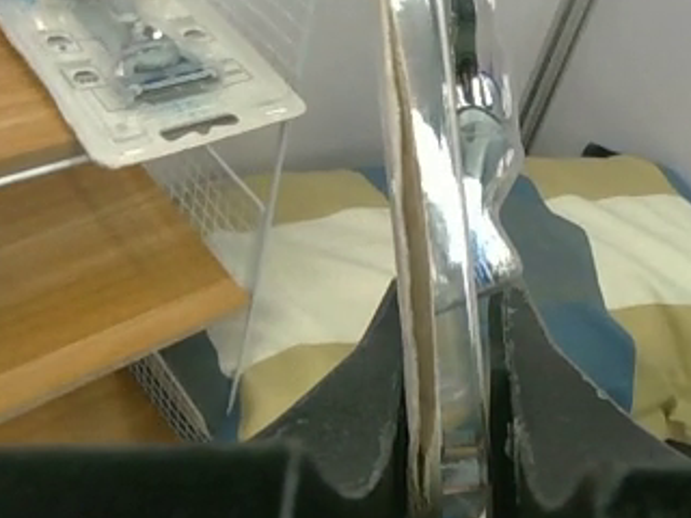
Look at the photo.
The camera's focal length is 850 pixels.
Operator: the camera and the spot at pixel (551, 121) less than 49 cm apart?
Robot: Nope.
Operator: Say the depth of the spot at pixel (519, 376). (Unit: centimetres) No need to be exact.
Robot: 10 cm.
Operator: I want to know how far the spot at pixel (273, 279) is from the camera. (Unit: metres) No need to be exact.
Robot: 0.66 m.
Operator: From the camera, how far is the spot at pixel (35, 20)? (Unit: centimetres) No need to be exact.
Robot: 42 cm.
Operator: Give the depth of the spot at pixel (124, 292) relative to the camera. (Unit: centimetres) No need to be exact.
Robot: 53 cm.
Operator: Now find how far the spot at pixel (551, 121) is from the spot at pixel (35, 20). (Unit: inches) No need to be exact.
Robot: 29 in.
